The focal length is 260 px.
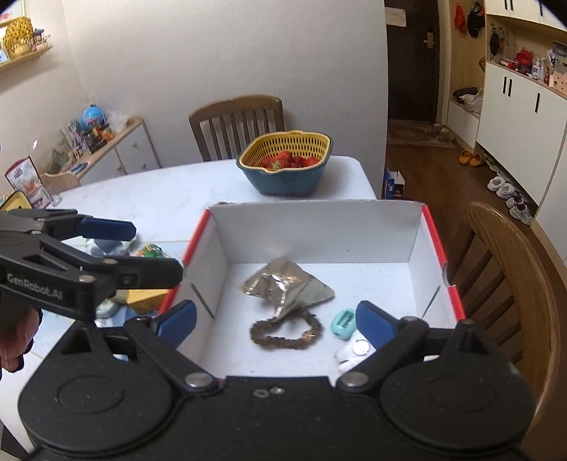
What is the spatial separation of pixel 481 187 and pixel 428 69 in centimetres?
149.7

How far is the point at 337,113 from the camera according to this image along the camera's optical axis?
1.184 meters

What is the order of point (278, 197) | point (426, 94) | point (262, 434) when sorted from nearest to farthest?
point (262, 434), point (278, 197), point (426, 94)

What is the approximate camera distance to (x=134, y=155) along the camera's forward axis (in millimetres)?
1191

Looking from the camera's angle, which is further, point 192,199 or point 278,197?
point 192,199

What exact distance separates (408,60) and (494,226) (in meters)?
2.699

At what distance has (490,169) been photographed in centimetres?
179.6

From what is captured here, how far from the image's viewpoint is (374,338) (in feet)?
0.358

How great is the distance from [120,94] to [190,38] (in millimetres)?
513

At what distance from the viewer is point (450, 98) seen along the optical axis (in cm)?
209.8

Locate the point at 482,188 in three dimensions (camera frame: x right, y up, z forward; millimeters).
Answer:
(1660, 438, 1638)

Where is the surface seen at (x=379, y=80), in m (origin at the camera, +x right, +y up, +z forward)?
(0.492, 0.779, 1.035)

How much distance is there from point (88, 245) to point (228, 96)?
1025mm

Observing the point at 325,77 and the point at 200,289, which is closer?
the point at 200,289

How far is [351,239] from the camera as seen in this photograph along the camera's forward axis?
347 mm

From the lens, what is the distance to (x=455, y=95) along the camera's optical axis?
6.590 ft

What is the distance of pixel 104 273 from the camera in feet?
0.387

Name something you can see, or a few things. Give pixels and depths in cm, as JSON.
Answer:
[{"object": "foil packet", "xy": [287, 284], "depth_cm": 30.6}, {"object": "white box", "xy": [319, 227], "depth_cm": 34.1}]
